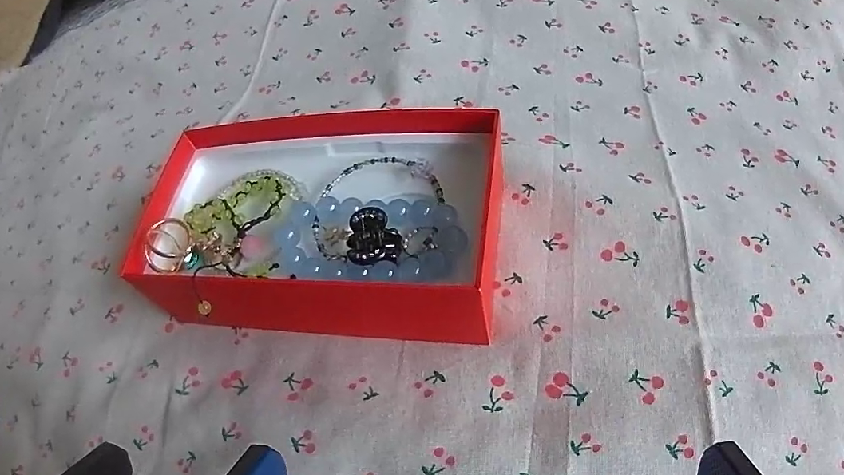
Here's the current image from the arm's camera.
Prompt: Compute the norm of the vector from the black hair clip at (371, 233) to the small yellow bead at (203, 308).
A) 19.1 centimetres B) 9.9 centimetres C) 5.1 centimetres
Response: B

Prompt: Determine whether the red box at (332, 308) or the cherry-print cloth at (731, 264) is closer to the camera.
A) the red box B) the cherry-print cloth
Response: A

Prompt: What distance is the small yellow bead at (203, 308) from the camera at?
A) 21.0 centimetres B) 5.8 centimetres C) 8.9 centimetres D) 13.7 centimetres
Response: A

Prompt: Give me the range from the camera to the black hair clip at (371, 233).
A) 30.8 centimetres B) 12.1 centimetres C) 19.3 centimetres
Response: C

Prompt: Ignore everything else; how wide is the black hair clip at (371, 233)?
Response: 2.2 centimetres

